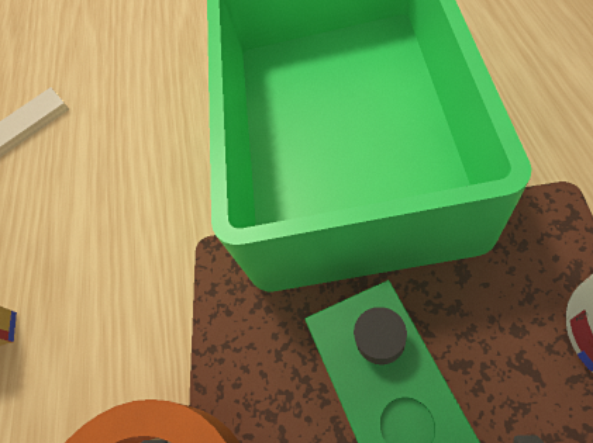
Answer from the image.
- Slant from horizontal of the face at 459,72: 90°
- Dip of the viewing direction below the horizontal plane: 59°
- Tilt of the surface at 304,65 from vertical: 90°
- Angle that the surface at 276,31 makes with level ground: 90°
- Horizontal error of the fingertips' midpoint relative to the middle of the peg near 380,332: 5 centimetres
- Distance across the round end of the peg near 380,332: 2 centimetres
